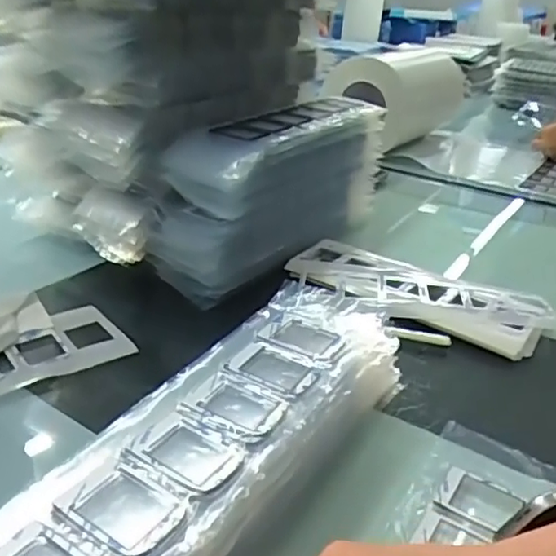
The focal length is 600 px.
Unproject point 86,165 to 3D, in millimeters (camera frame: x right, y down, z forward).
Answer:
(-173, -102, 542)

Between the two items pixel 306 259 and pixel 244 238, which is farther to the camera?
pixel 306 259

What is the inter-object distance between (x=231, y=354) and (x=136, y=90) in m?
0.30

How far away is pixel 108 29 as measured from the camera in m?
0.51

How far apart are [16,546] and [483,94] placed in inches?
81.34

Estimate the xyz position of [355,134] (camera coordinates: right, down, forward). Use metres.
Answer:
(0.088, -0.163, 0.680)

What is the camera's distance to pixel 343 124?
65.8cm

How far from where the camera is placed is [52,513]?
254 mm

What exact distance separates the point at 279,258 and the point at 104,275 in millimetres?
174

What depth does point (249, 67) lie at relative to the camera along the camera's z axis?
0.62m

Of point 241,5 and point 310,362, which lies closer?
point 310,362

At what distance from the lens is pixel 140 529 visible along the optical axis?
0.25 meters

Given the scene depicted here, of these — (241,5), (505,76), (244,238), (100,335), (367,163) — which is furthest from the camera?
(505,76)

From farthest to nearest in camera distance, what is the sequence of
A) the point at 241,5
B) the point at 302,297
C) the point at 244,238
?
the point at 241,5, the point at 244,238, the point at 302,297

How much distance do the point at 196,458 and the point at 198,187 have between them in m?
0.28

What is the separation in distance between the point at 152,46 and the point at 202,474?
37.3 cm

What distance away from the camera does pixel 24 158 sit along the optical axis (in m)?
0.60

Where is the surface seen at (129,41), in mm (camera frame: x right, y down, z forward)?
(-125, -198, 500)

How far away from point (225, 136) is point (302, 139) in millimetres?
80

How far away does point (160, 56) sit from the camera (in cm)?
50.6

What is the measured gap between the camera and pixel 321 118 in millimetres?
629

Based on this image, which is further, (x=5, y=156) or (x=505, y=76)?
(x=505, y=76)

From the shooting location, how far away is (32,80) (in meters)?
0.57
